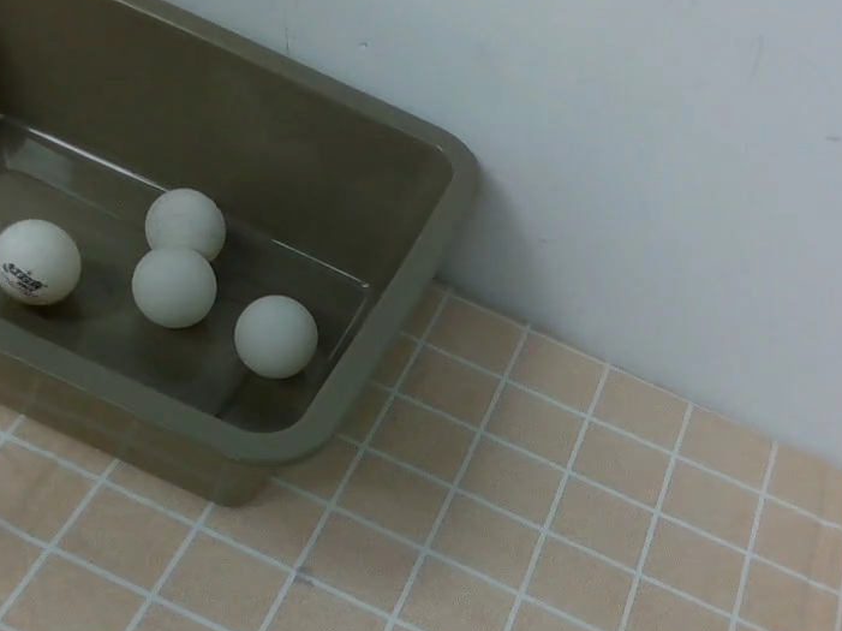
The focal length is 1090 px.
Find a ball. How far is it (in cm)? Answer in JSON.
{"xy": [37, 261], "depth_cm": 52.1}
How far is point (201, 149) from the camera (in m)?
0.59
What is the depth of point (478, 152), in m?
0.55
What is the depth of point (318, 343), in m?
0.56
